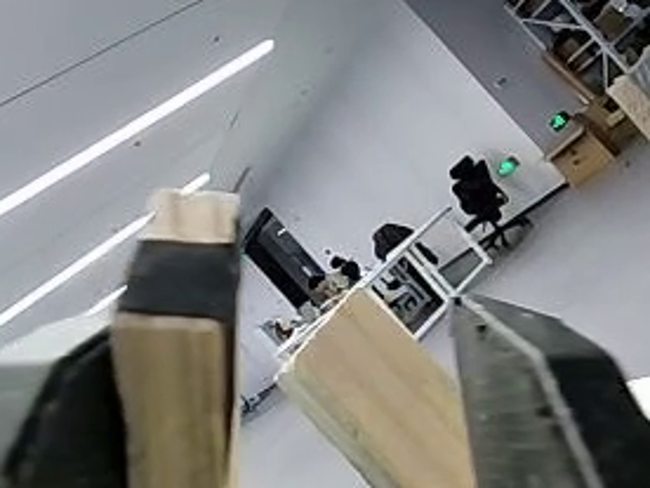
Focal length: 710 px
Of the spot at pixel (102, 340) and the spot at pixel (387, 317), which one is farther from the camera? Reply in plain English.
Looking at the spot at pixel (387, 317) and the spot at pixel (102, 340), the one further back is the spot at pixel (387, 317).
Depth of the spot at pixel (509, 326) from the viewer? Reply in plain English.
From the viewpoint of this photo, the spot at pixel (509, 326) is 85 millimeters away.
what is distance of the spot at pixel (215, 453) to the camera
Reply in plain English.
The range from the camera to the spot at pixel (215, 453) is 83 millimeters.
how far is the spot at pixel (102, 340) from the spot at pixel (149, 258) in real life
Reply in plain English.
The spot at pixel (149, 258) and the spot at pixel (102, 340) sit about 12 millimeters from each other.
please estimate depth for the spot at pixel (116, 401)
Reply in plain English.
The depth of the spot at pixel (116, 401) is 81 millimeters.
